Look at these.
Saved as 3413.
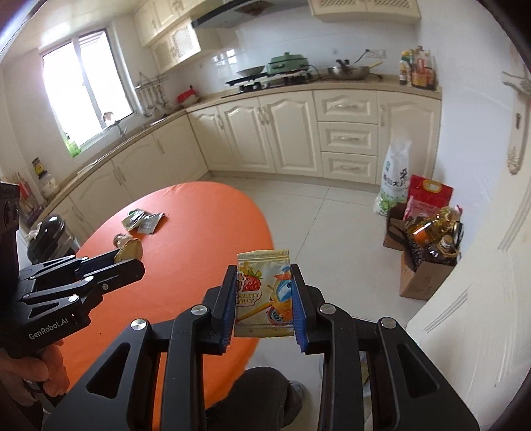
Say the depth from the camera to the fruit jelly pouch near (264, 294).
105mm

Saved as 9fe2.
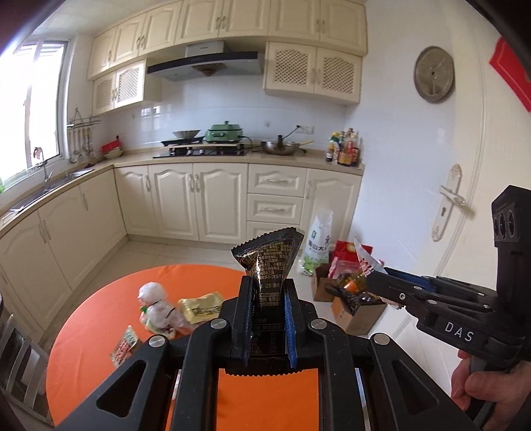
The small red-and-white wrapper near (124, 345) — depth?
247mm

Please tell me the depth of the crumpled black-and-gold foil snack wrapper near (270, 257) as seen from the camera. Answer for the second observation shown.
118mm

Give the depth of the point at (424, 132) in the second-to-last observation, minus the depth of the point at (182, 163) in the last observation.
-594mm

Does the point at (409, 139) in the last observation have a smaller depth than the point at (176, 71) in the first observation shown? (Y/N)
Y

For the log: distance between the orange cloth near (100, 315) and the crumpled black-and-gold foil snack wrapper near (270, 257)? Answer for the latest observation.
428mm

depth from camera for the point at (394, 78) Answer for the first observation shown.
1083mm

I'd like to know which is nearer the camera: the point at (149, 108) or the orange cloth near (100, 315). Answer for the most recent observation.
The orange cloth near (100, 315)

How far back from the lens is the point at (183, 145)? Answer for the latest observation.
1512mm

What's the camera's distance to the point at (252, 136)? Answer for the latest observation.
1896mm

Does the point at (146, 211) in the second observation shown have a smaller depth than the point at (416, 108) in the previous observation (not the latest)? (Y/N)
N

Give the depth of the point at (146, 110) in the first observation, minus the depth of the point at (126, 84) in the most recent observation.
560mm

